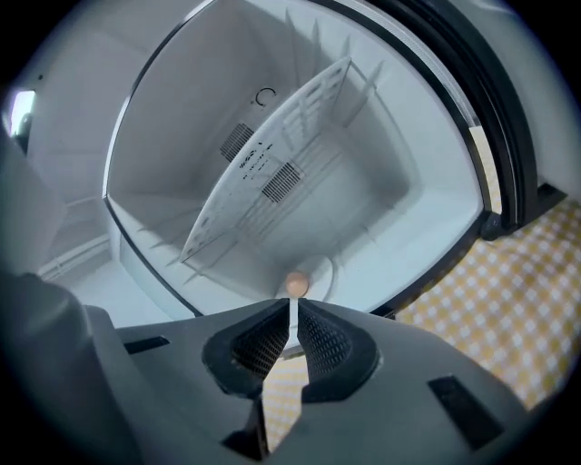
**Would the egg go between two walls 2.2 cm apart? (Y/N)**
N.

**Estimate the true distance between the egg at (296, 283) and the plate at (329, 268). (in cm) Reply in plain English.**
Straight line: 6.3 cm.

